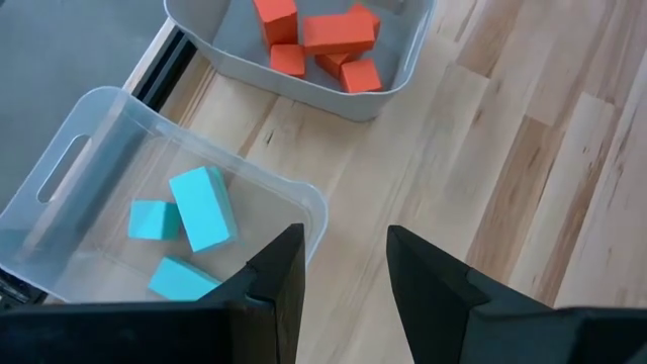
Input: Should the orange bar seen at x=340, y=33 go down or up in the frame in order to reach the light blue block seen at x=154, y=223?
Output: down
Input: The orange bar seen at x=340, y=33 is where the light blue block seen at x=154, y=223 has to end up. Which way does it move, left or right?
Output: right
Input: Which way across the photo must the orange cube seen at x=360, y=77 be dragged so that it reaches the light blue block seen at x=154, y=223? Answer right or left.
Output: left
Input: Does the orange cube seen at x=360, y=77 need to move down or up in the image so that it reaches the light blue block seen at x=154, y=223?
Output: down
